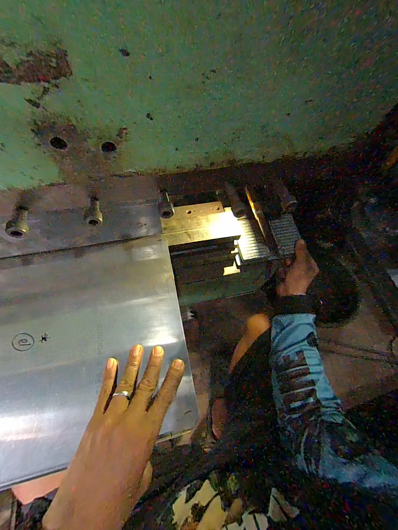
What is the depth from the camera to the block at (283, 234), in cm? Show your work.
Edges: (280, 216), (292, 253)
Physical size parallel to the image plane ≈ 9.0 cm
Size in pixels = √((292 − 280)² + (253 − 216)²) = 39 px
Focal length ≈ 200 px
Depth = focal length × physical size / size in pixels = 200 × 9.0 / 39 = 46.2 cm
